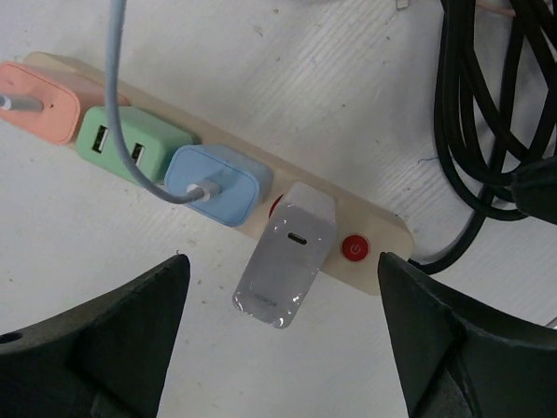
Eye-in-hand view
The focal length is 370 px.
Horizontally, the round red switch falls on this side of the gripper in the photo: right
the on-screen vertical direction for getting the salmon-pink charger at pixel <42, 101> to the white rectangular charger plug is down
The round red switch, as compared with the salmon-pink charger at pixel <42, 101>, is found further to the right in the image.
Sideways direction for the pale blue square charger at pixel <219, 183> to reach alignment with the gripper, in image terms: right.
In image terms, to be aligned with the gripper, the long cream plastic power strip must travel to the left.
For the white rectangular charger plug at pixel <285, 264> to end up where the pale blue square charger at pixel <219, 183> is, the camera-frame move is 1.2 in to the left, 1.4 in up and 0.4 in forward.
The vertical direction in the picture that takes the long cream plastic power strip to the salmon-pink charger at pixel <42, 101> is up.
